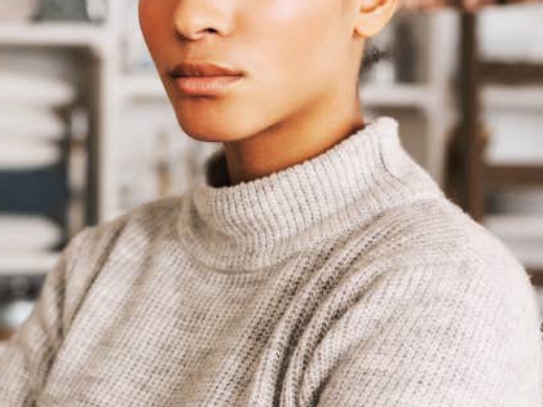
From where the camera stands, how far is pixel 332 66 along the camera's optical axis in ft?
3.79

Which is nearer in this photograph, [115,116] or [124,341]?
[124,341]

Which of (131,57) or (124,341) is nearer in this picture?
(124,341)

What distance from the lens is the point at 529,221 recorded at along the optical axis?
3.70m

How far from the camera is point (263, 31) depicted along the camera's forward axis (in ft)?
3.63

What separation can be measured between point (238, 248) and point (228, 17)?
0.68 ft

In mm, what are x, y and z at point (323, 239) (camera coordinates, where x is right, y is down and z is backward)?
(42, 30, -1137)

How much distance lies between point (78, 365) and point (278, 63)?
0.35 meters

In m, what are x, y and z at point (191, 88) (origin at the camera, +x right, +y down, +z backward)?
(-0.06, -0.09, -1.12)

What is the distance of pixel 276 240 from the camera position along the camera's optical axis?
45.7 inches

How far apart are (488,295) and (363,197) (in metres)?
0.16

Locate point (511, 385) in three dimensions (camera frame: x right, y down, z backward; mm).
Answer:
(169, 131, -1012)

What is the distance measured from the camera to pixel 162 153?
3.65 meters

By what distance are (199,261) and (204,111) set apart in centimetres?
17

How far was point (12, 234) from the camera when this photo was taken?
3284 millimetres

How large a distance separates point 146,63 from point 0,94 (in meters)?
0.38

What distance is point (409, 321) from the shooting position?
1.01 meters

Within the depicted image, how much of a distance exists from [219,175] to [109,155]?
209 cm

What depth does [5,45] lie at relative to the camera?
3567 mm

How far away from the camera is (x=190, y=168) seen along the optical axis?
3.50 metres
